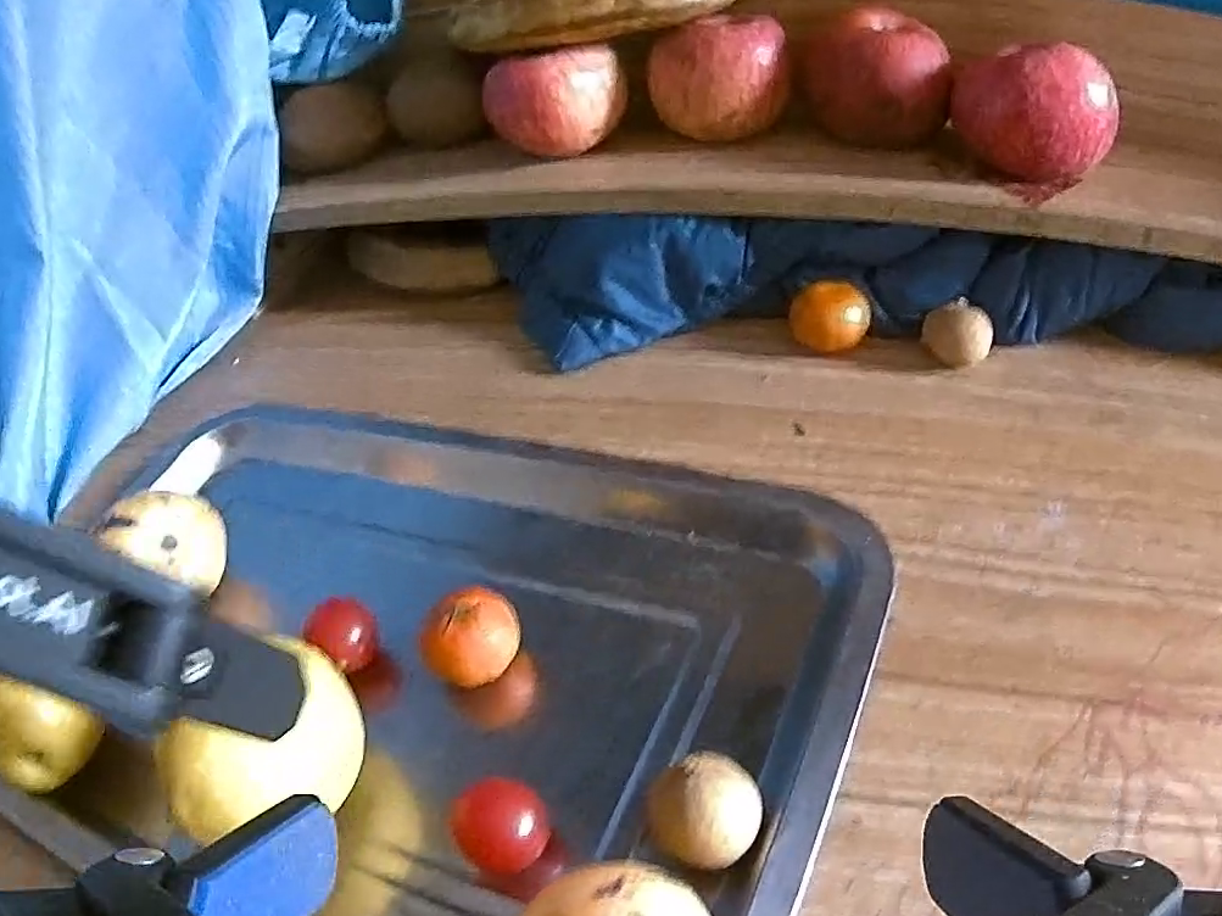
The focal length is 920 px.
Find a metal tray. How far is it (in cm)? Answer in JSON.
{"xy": [690, 612], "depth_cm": 27.7}
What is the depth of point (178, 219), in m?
0.382
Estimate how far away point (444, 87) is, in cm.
39.4
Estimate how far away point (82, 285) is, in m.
0.368
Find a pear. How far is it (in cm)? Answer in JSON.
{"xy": [33, 733], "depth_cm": 23.2}
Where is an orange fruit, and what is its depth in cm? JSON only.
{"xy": [832, 310], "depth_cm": 34.7}
